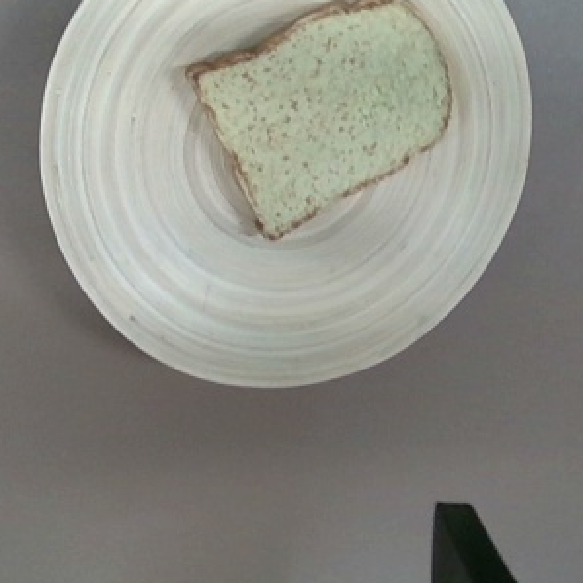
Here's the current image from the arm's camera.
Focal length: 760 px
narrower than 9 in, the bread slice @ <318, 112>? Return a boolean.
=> True
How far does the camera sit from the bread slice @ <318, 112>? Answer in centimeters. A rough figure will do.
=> It's about 45 cm away.
